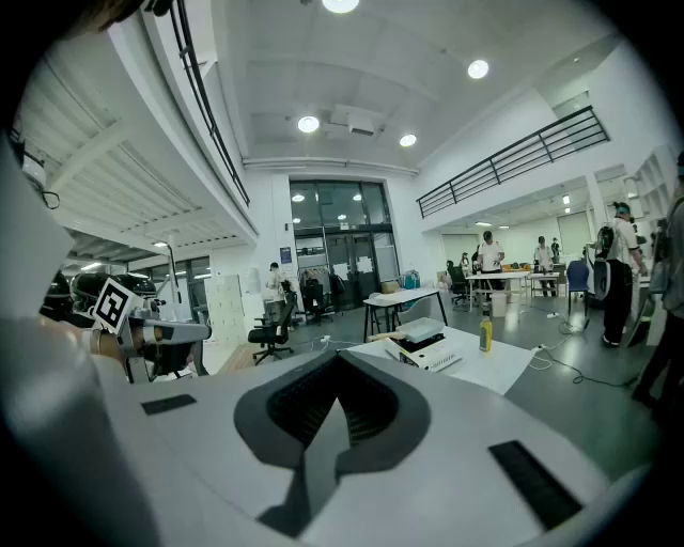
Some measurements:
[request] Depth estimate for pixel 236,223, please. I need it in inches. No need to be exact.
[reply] 106
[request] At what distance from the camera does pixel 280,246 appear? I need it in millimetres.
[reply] 4464
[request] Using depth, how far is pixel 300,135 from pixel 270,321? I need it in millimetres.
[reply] 5663
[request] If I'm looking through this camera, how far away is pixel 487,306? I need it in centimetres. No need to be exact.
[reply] 285
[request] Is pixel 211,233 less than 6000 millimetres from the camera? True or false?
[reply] True
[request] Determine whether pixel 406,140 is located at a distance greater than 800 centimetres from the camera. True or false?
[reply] False
